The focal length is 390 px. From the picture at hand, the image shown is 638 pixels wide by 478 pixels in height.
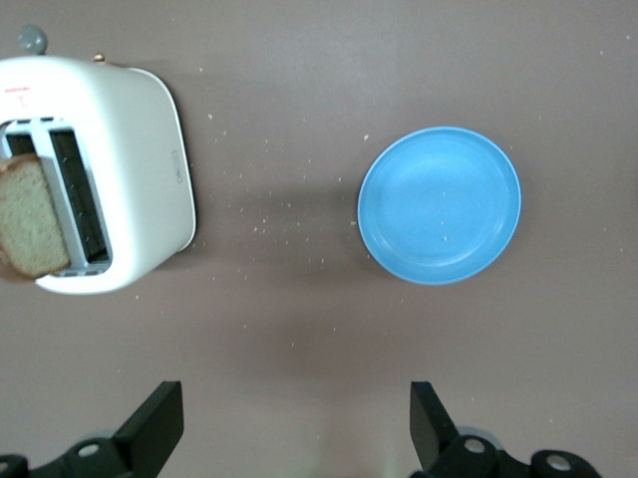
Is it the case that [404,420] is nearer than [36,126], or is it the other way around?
[36,126]

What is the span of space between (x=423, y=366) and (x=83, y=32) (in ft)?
2.073

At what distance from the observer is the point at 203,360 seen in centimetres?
59.9

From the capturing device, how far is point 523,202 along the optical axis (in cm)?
49.1

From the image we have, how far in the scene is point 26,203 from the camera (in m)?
0.336

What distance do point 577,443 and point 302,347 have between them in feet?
1.505

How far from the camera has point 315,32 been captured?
0.446 meters

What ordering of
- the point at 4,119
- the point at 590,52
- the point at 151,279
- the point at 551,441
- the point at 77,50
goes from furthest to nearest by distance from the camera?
the point at 551,441
the point at 151,279
the point at 77,50
the point at 590,52
the point at 4,119

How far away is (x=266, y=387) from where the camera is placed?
1.994 ft

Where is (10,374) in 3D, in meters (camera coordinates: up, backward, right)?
(-0.218, -0.635, -0.516)

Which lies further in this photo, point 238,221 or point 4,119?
point 238,221

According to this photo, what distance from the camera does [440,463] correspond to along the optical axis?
98 millimetres

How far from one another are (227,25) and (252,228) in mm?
248

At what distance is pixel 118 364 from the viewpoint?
0.613m

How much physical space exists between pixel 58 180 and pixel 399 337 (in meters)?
0.457

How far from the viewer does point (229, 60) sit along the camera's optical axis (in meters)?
0.461

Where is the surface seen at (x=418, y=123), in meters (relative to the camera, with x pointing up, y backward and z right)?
(0.146, -0.470, 0.117)

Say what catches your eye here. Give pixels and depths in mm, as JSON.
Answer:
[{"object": "white toaster", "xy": [120, 190], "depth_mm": 357}, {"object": "blue plate", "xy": [440, 205], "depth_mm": 494}]
